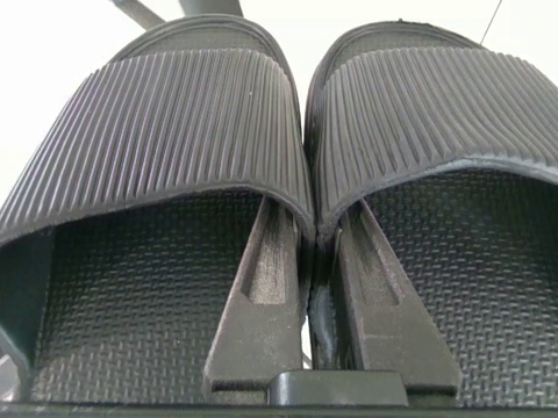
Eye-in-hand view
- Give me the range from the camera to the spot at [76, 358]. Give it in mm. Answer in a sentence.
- That's 99 mm.
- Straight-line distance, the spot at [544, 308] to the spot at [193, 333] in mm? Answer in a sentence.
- It comes to 95 mm.
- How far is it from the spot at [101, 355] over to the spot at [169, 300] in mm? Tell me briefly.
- Looks like 21 mm.
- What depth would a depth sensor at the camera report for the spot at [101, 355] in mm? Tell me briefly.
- About 99 mm.
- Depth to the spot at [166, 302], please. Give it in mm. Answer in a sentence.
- The spot at [166, 302] sits about 106 mm away.
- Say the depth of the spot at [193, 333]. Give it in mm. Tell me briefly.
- 102 mm, roughly.
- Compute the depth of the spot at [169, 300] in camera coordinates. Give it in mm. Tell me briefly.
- About 107 mm.
